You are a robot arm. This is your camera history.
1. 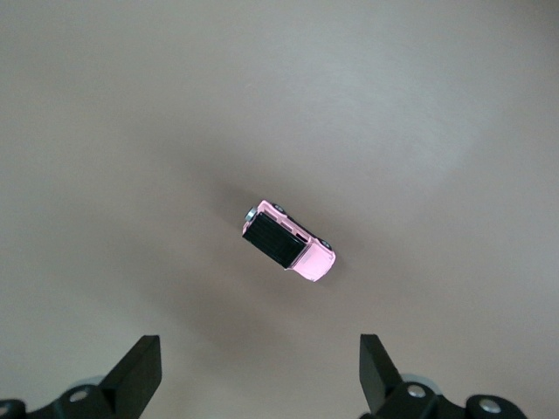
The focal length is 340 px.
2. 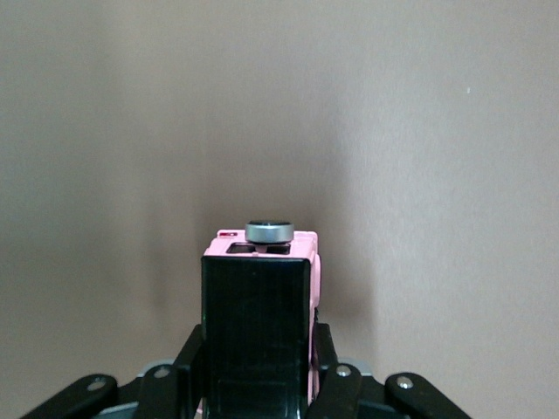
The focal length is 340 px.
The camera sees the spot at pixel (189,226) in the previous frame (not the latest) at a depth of 47.8 cm.
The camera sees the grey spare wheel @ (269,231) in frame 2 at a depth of 13.1 cm.
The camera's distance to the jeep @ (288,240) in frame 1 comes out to 41.5 cm.
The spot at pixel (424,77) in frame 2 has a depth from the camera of 16.4 cm.
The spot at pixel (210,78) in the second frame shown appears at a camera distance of 17.5 cm.
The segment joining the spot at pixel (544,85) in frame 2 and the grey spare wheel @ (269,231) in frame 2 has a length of 14.8 cm.
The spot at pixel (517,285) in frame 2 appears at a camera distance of 16.5 cm.
